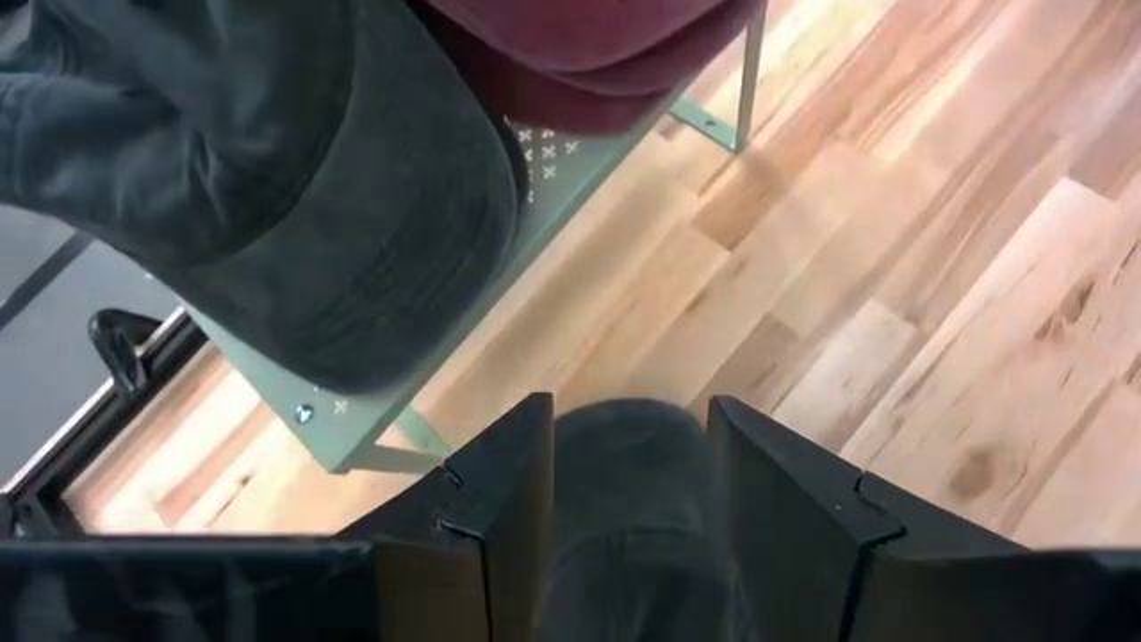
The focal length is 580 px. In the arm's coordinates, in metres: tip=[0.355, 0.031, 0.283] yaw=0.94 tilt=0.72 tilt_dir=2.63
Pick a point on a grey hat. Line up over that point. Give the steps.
Grey hat: at (259, 136)
Where the gripper would land: (636, 508)
Offset right in the image ≈ -0.119 m
Offset up in the image ≈ 0.106 m
Image right, in the arm's axes = (cos(yaw), sin(yaw)) = (cos(0.94), sin(0.94)) = (0.590, 0.808)
Image up, in the arm's axes = (-sin(yaw), cos(yaw)) = (-0.808, 0.590)
Move = offset right × image right + offset up × image up = -0.119 × (0.590, 0.808) + 0.106 × (-0.808, 0.590) = (-0.156, -0.034) m
New position = tip + move = (0.355, 0.031) + (-0.156, -0.034) = (0.199, -0.003) m
Distance to move = √((-0.156)² + (-0.034)²) = 0.160 m
Lined up already (within 0.02 m)? 0.160 ≥ 0.02, so no
